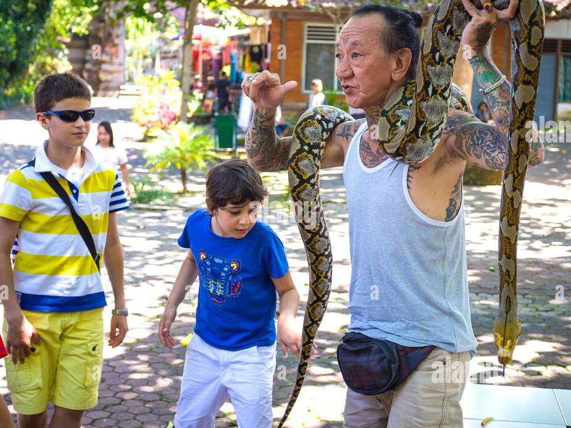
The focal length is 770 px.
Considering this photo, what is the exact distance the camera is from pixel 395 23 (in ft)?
10.5

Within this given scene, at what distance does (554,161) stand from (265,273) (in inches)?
789

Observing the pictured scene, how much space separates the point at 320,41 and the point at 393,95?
25.7m

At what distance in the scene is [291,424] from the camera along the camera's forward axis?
18.1 ft

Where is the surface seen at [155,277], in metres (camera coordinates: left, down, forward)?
(1.61, 0.79, 9.50)

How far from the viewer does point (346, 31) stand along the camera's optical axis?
3218 mm

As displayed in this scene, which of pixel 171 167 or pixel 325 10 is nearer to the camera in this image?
pixel 171 167

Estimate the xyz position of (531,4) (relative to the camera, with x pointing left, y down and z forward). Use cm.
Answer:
(-89, -76, 282)

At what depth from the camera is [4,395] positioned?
602cm

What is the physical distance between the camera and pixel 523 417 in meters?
5.29

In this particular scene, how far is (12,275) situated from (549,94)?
101 ft

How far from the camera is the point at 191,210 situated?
1397 centimetres

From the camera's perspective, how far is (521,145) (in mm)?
2911

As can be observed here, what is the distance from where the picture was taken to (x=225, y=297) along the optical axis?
13.4ft

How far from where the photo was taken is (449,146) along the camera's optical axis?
10.2 ft

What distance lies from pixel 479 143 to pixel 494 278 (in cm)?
693

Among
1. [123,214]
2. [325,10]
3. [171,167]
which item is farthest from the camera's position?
[325,10]

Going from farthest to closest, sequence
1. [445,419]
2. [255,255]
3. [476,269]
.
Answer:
[476,269] > [255,255] > [445,419]

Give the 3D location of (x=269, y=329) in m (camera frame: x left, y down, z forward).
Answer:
(0.09, 0.63, 4.14)

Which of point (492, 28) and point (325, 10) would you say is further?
point (325, 10)

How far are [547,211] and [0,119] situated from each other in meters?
24.2

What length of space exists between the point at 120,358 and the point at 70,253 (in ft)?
9.20
